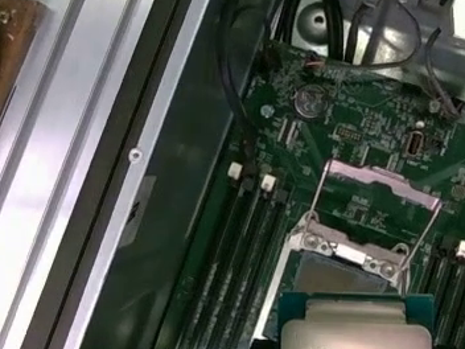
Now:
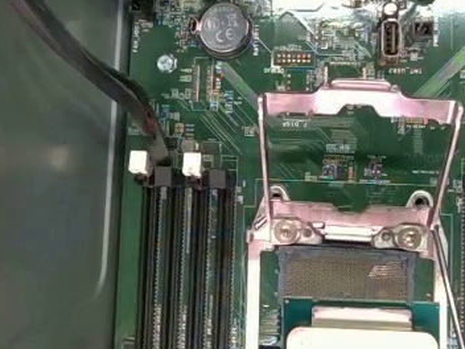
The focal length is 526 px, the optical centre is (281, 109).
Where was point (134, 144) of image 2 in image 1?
[231, 156]
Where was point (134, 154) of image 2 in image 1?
[234, 164]
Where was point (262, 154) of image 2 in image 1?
[310, 188]
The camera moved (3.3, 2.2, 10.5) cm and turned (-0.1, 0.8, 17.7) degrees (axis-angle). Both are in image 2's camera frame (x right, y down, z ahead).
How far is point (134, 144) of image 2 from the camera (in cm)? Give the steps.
In image 1: (231, 156)
Lens distortion: small
Corrected for the turn = (231, 156) rotated by (0.1, -0.8, -17.7) degrees = (240, 169)
Parallax in x = 240 − 134 = 106 px
Pixels from centre = 240 − 281 = -41 px
Depth = (focal length × move right − pixels from centre × move ahead) / parallax = (526 × 3.3 − (-41) × 10.5) / 106 = (1735.8 − (-430.5)) / 106 = 2166.3 / 106 = 20.4 cm
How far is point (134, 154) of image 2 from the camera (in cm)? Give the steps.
In image 1: (234, 164)
Lens distortion: small
Corrected for the turn = (234, 164) rotated by (0.1, -0.8, -17.7) degrees = (246, 176)
Parallax in x = 246 − 134 = 112 px
Pixels from centre = 246 − 281 = -35 px
Depth = (focal length × move right − pixels from centre × move ahead) / parallax = (526 × 3.3 − (-35) × 10.5) / 112 = (1735.8 − (-367.5)) / 112 = 2103.3 / 112 = 18.8 cm
